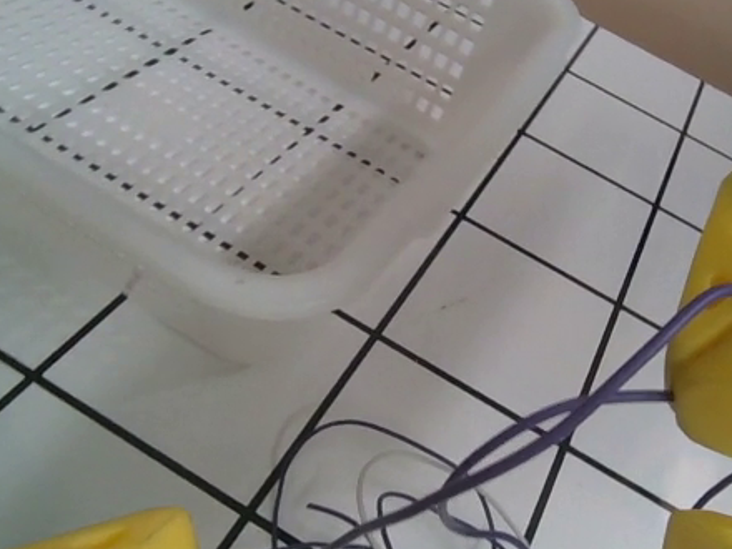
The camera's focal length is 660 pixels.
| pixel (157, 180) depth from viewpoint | 13.2in |
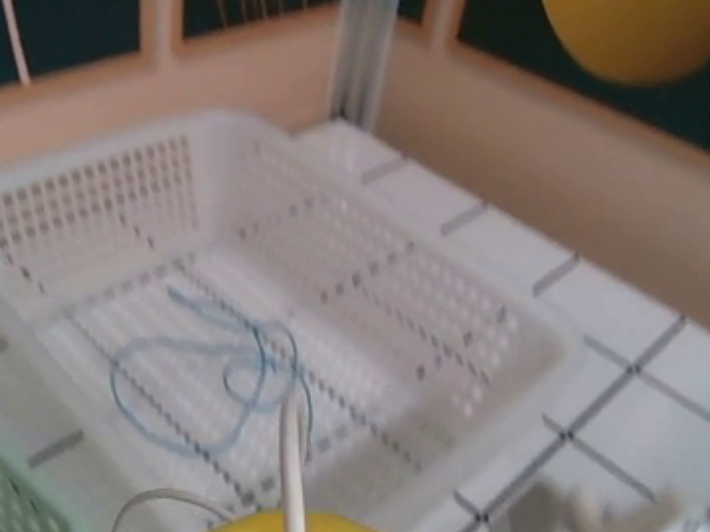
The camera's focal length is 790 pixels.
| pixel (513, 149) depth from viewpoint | 31.1in |
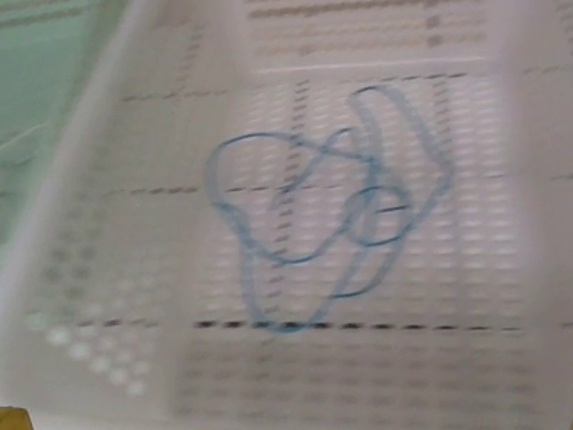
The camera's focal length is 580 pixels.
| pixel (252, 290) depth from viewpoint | 12.8in |
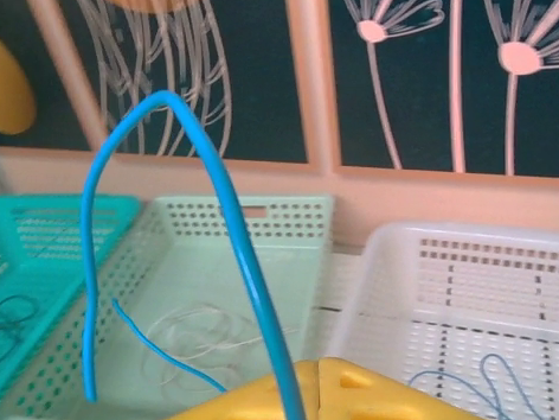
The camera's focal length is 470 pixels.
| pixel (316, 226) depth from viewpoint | 24.2in |
